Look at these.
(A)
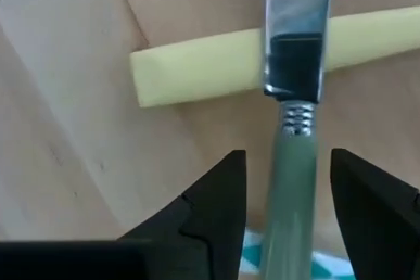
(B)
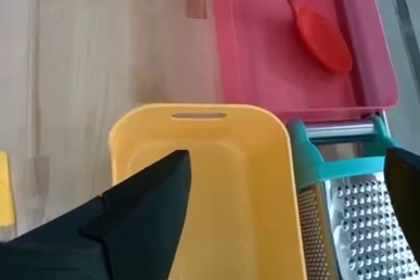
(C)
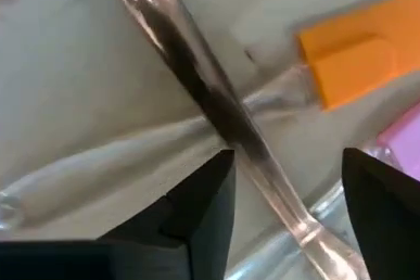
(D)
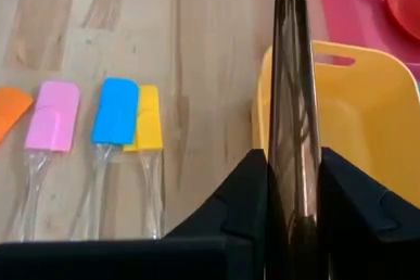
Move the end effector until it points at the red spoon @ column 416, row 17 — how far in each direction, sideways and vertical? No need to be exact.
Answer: 185 millimetres to the right; 4 millimetres up
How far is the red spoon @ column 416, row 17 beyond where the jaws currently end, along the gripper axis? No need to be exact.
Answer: 368 millimetres
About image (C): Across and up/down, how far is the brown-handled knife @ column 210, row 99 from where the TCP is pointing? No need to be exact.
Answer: 29 millimetres to the left; 15 millimetres up
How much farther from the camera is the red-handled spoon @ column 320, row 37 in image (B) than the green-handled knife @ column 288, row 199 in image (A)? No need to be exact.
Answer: 324 millimetres
